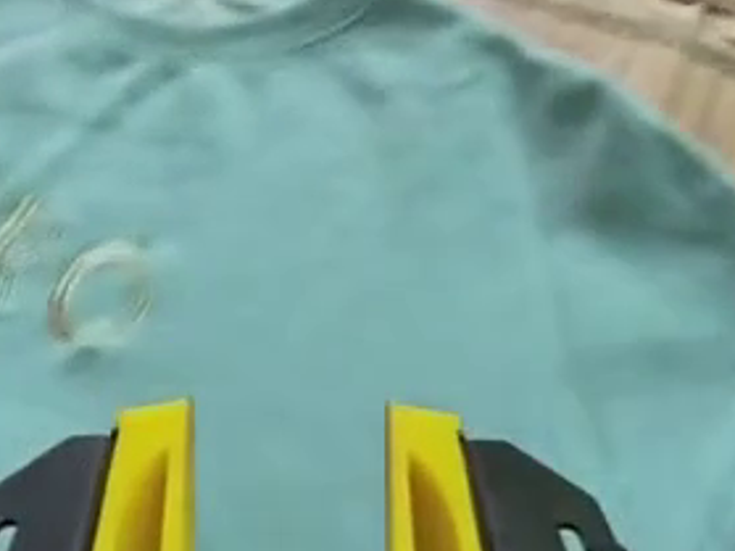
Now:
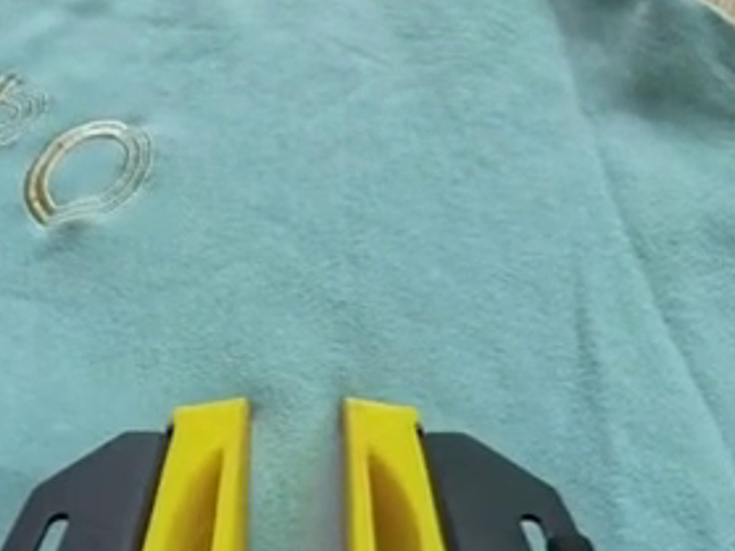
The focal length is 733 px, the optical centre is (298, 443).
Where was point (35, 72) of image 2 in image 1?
[56, 193]
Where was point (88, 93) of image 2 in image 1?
[101, 215]
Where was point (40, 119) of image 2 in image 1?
[60, 242]
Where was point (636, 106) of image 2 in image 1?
[589, 224]
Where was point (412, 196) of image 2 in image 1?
[375, 324]
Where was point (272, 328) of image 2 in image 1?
[251, 448]
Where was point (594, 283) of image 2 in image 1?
[527, 407]
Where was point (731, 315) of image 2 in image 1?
[651, 434]
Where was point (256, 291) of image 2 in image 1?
[240, 414]
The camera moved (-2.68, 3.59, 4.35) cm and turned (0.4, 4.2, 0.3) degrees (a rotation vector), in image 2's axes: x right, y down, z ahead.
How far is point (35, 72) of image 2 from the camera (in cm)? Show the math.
In image 1: (56, 193)
Lens distortion: too large to triangulate
Estimated depth ≈ 25.9 cm
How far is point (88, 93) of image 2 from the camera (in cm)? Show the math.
In image 1: (101, 215)
Lens distortion: too large to triangulate
Estimated depth ≈ 25.2 cm
